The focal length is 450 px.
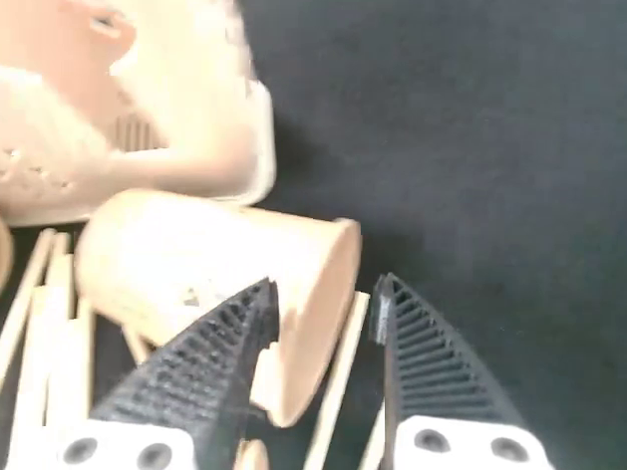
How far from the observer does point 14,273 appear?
0.704ft

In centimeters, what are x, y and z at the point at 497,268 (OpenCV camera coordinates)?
(7.8, 1.4, 19.4)

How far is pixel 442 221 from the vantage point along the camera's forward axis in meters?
0.20

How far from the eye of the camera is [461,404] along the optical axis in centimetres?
8.6

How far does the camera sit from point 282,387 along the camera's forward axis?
5.85 inches

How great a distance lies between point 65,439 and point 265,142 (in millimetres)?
159

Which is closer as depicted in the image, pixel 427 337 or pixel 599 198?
pixel 427 337

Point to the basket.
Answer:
(208, 124)

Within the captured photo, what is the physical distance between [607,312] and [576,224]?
3.8 cm

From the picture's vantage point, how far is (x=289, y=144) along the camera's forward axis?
21.8cm

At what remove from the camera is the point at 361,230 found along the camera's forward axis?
203mm

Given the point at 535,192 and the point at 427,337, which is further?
the point at 535,192

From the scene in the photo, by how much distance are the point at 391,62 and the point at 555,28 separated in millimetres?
81

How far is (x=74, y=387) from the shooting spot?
196mm

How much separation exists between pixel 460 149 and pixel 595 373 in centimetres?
10.8

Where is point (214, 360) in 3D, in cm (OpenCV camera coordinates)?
(-2.1, 2.7, 9.8)

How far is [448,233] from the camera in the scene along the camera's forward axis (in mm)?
199

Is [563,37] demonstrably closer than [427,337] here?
No
